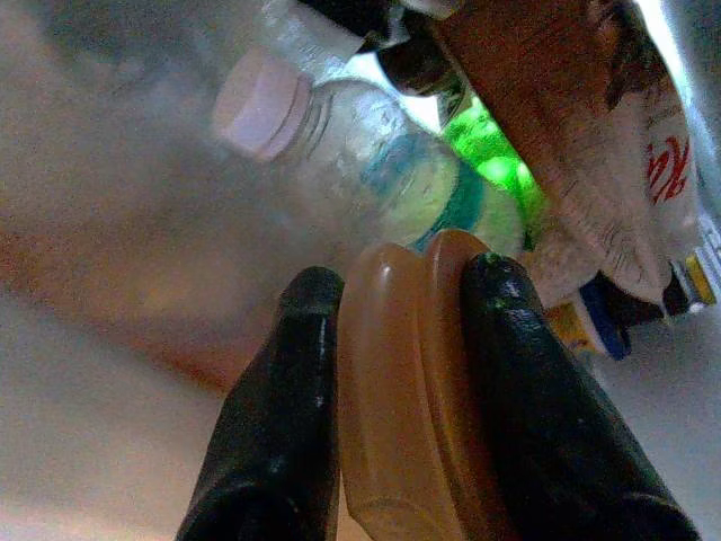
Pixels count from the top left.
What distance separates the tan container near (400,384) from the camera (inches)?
2.7 inches
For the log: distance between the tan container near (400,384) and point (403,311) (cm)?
1.3 centimetres
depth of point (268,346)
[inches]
2.8 inches
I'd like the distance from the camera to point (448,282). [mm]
83 millimetres
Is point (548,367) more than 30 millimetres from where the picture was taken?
Yes
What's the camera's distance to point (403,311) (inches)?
3.0 inches
